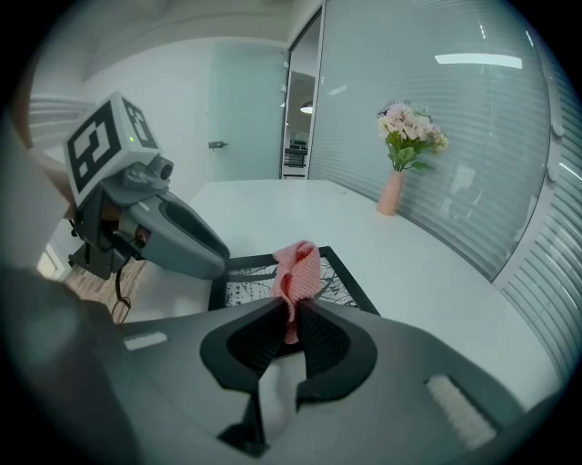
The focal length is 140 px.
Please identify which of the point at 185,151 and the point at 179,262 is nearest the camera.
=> The point at 179,262, by the look of it.
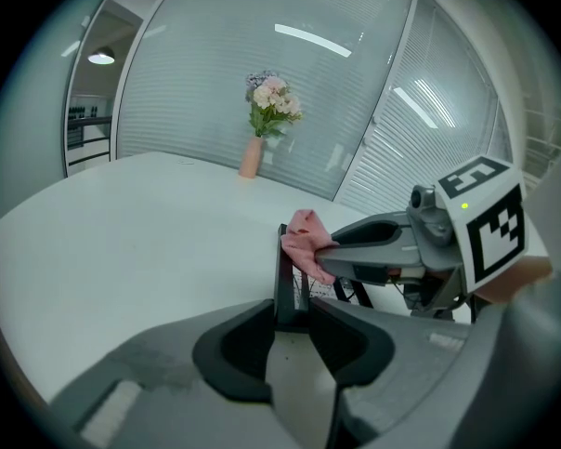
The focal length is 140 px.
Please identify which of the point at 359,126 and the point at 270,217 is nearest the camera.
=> The point at 270,217, by the look of it.
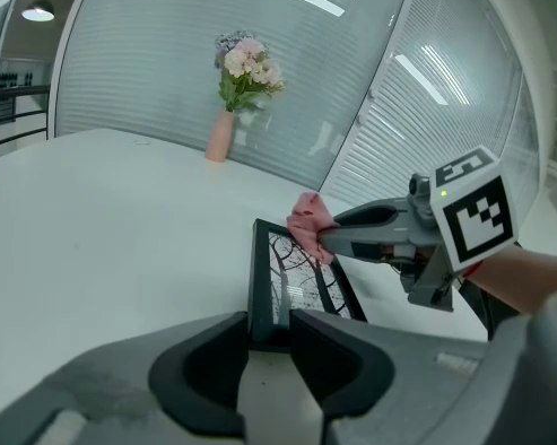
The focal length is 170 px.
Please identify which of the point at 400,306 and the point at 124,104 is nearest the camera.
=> The point at 400,306, by the look of it.
